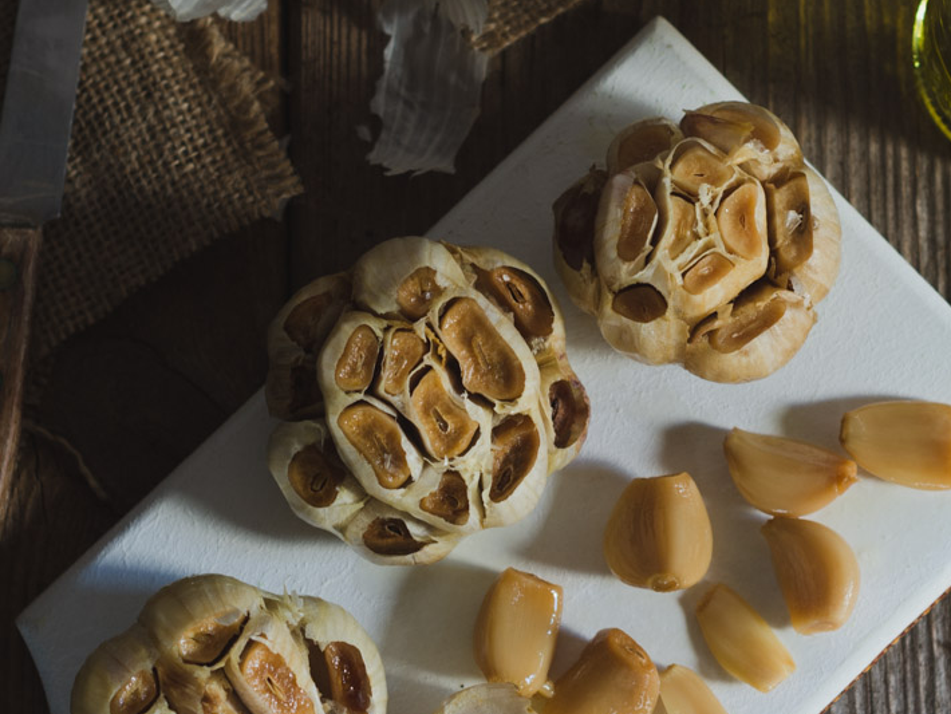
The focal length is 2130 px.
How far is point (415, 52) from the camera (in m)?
0.443
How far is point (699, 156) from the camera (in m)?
0.396
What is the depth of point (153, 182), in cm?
43.6
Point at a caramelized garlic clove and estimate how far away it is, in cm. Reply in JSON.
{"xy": [786, 472], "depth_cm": 42.0}
